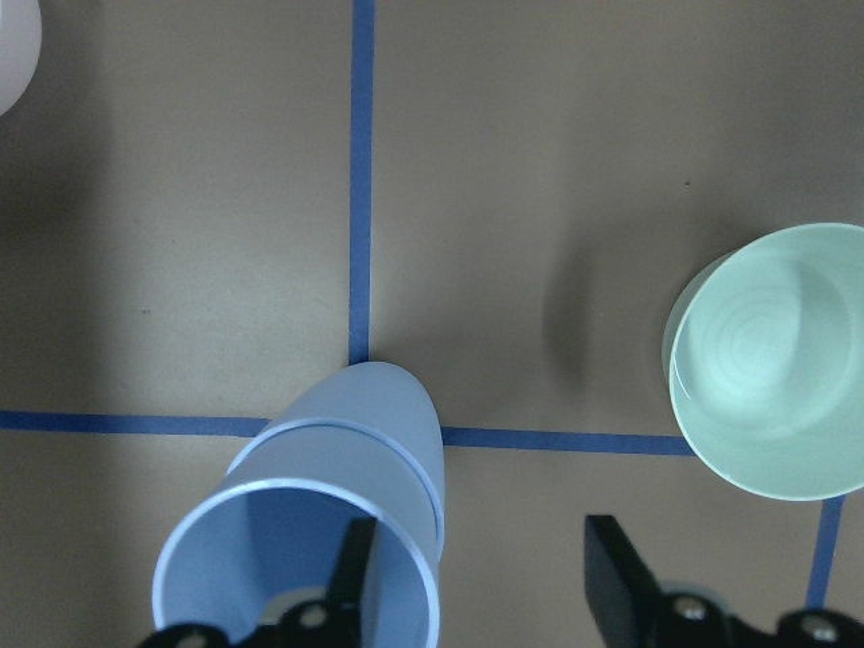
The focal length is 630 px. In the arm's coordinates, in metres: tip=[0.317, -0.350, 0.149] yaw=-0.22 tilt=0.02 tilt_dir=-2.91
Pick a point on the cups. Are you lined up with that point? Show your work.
Cups: at (771, 357)
Going straight down, the gripper lands at: (468, 407)
Gap right in the image ≈ 0.148 m
Gap up in the image ≈ 0.023 m
Image right, in the arm's axes = (cos(yaw), sin(yaw)) = (cos(-0.22), sin(-0.22)) = (0.976, -0.218)
Image up, in the arm's axes = (-sin(yaw), cos(yaw)) = (0.218, 0.976)
Move = gap right × image right + gap up × image up = 0.148 × (0.976, -0.218) + 0.023 × (0.218, 0.976) = (0.149, -0.010) m
New position = tip + move = (0.317, -0.350) + (0.149, -0.010) = (0.466, -0.360) m
Length of the move = √(0.149² + (-0.010)²) = 0.149 m
Lined up (within 0.02 m)? 0.149 ≥ 0.02, so no
